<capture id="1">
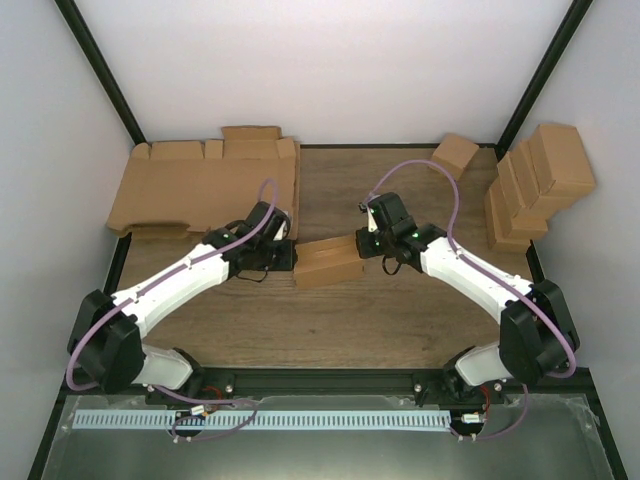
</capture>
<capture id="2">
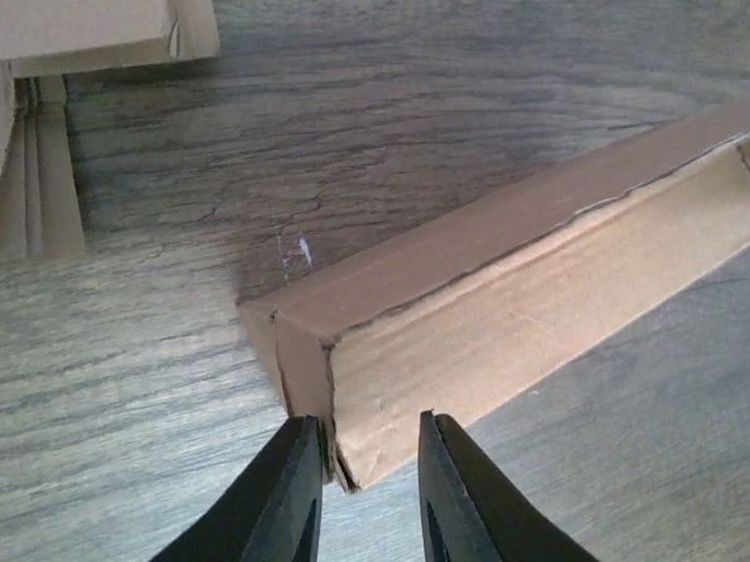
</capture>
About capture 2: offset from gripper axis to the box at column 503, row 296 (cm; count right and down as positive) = 3.7, -0.5
